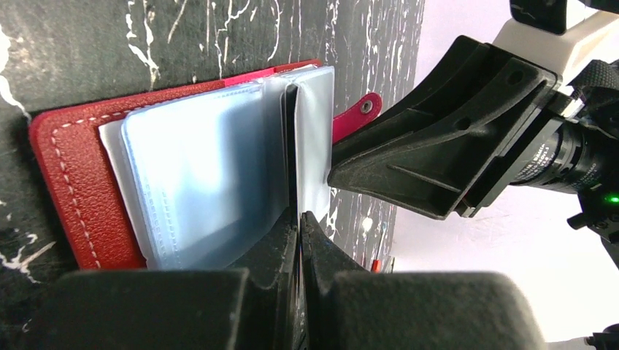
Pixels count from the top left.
- Is point (296, 163) farther from the camera than the red cover at (73, 182)? Format: JSON
- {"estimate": true}
- Depth check: is point (336, 241) in front of point (111, 227) from the camera's point of view? Format: JSON
- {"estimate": false}
- Depth to point (70, 227), please. I need it in mm. A rough figure will do. Format: JSON
- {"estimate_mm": 71}
- how far away is point (577, 106) from the camera in this shot
I need it in mm. A rough figure will do. Format: JSON
- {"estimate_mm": 158}
- So how far is the red cover at (73, 182) from point (296, 163)? I need it in mm. A rough figure will do. Format: JSON
- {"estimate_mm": 89}
- Along the viewing direction, how far away is point (477, 82)? I need it in mm. A rough figure will do. Format: JSON
- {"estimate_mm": 193}
